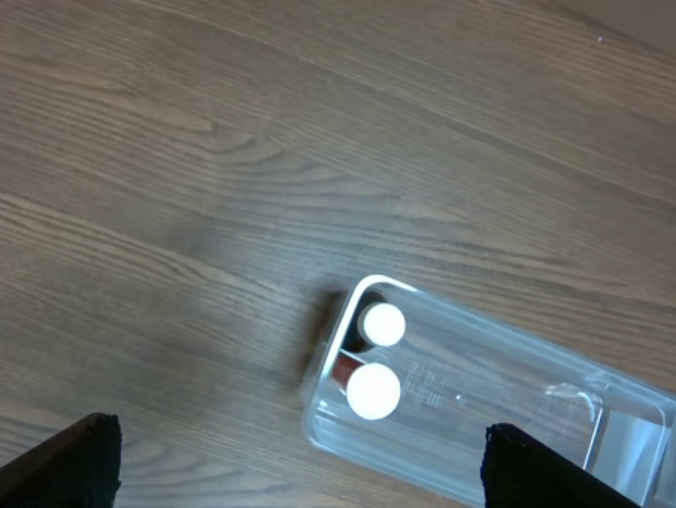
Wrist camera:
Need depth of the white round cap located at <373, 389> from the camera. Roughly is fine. 0.30 m
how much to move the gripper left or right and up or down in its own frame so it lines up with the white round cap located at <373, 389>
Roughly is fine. 0.05 m to the right and 0.13 m down
